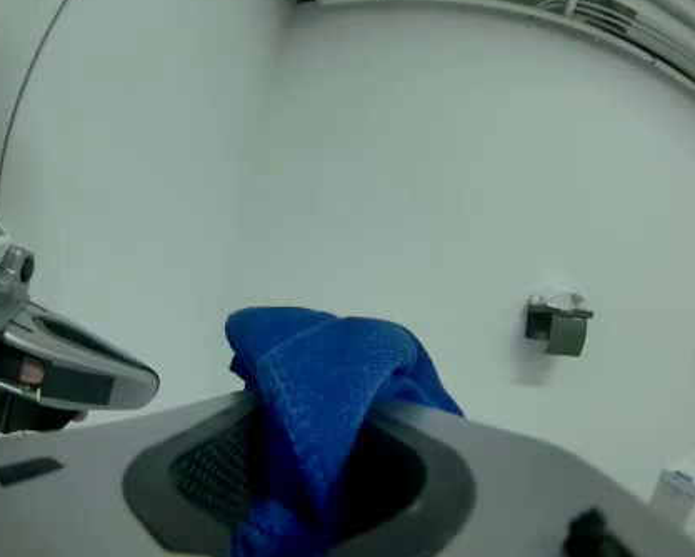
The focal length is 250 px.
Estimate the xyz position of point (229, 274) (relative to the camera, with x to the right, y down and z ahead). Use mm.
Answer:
(-434, -13, 860)

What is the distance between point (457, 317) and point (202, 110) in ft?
3.275

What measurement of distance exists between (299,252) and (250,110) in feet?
2.016

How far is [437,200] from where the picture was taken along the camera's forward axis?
793mm

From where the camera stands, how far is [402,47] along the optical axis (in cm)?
86.8

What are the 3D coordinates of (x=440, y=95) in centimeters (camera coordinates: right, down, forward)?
(38.0, -68.2, 82.5)

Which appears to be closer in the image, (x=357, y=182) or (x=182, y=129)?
(x=182, y=129)

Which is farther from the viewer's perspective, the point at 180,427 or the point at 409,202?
the point at 409,202

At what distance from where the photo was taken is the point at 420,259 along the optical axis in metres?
0.784

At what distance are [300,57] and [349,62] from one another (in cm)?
24.6

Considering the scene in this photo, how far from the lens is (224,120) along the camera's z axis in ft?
2.280

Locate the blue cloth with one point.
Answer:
[314, 416]

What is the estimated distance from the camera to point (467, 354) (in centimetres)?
73.8

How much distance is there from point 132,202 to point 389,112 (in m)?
0.893

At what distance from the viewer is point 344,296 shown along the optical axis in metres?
0.802

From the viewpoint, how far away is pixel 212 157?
68.6cm

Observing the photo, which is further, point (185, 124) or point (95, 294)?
point (185, 124)

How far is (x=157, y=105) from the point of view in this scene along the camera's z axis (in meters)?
0.434
